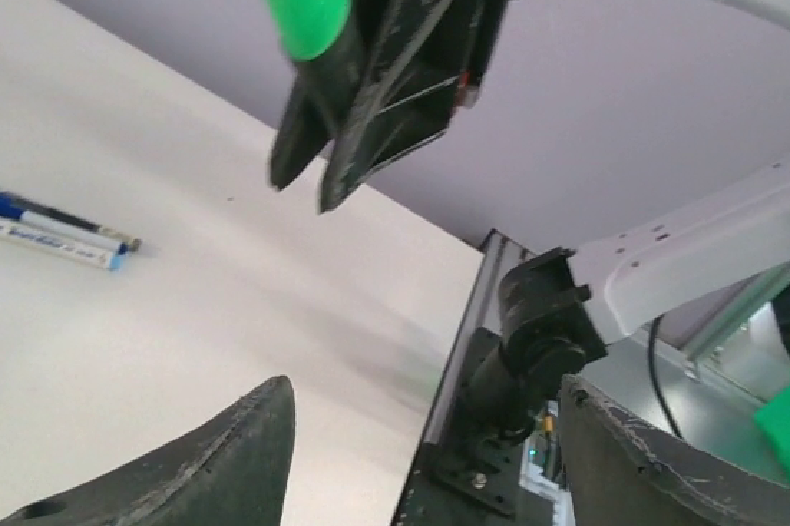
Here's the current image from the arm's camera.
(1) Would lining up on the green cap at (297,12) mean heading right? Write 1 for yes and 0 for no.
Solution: 0
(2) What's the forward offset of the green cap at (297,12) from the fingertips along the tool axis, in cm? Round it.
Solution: ~8 cm
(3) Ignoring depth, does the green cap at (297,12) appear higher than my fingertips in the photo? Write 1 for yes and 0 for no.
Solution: 1
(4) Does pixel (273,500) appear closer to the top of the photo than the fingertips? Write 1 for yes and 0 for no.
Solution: 0
